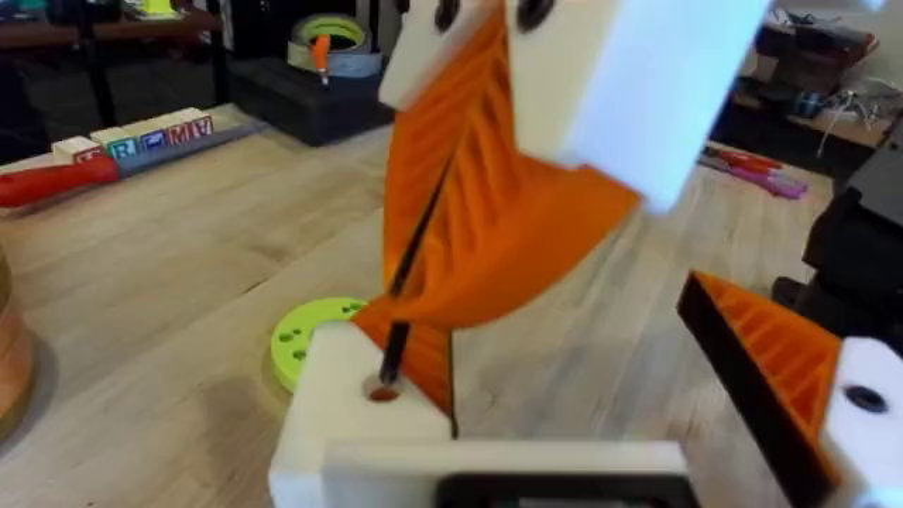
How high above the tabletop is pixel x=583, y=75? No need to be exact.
26 centimeters

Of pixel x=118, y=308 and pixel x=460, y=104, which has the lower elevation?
pixel x=118, y=308

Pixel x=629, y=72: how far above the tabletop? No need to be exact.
26 centimeters

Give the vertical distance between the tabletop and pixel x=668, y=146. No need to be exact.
25 centimeters

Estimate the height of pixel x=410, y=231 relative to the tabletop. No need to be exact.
22 centimeters

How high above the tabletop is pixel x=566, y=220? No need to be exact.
24 centimeters

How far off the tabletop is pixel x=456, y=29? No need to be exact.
26 centimeters

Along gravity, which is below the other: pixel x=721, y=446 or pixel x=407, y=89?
pixel x=721, y=446

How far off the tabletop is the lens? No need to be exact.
28 centimeters

